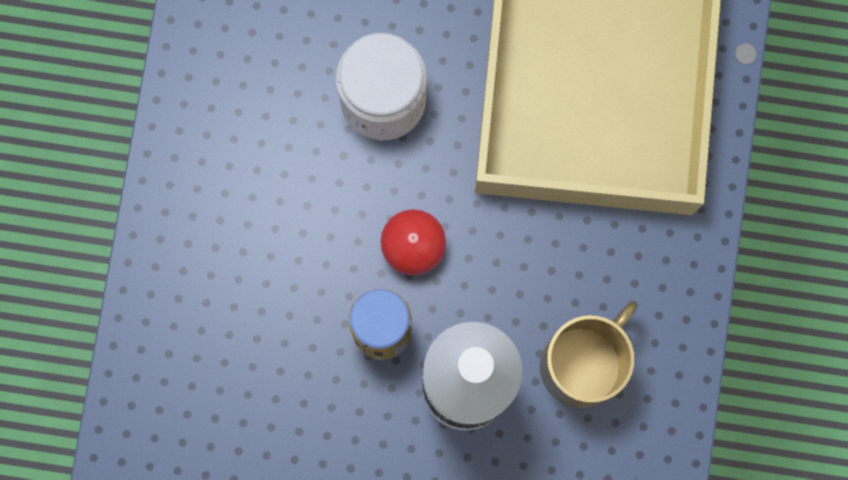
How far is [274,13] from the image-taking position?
6.323 ft

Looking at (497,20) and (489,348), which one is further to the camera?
(497,20)

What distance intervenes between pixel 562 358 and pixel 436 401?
0.272 m

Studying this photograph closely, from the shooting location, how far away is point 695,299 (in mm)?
1888

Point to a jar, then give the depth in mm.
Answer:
(380, 323), 1758 mm

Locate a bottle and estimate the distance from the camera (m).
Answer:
[471,375], 1.565 m

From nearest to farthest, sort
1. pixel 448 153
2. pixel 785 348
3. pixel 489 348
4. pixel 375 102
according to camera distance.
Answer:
1. pixel 489 348
2. pixel 375 102
3. pixel 448 153
4. pixel 785 348

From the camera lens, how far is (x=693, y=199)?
71.86 inches

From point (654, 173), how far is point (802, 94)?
1.032 meters

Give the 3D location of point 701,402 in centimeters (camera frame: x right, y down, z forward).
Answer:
(28.1, 16.5, 187.4)

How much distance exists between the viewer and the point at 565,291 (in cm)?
188.9

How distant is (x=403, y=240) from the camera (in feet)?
6.017

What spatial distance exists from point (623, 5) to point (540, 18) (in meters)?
0.088

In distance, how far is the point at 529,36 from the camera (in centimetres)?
192.2

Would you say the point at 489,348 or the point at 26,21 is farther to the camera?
the point at 26,21

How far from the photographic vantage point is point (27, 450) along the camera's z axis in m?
2.779

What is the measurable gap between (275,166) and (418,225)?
174mm

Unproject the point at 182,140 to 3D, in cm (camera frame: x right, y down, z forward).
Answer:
(-24.9, -10.3, 190.8)

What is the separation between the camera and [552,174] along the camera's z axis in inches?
74.89
